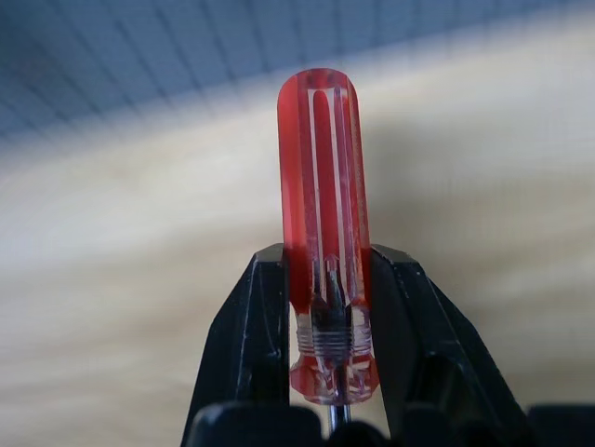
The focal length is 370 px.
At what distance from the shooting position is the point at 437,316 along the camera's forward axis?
0.07 metres

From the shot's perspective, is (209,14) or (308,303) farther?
(209,14)

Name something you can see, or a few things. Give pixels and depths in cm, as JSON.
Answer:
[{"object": "screwdriver", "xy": [324, 232], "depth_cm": 9.4}]

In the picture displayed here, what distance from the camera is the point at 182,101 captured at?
251mm

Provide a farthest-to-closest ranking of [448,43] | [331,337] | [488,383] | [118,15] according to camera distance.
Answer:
[448,43] → [118,15] → [331,337] → [488,383]

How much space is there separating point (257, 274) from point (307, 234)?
0.02 metres

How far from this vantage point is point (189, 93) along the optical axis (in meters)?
0.25

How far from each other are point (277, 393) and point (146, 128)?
0.829 feet

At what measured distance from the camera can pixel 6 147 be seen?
0.908 ft

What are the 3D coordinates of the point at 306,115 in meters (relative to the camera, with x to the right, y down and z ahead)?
(0.002, -0.029, 0.099)

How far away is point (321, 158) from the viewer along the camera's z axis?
9.7 cm

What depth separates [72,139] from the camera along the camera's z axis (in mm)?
274

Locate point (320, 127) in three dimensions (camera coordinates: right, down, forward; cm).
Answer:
(0.6, -2.6, 9.8)

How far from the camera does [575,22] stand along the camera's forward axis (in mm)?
224

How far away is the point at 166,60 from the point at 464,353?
23.0cm

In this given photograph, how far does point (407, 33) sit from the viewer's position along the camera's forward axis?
0.719ft

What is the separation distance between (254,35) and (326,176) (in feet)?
0.52
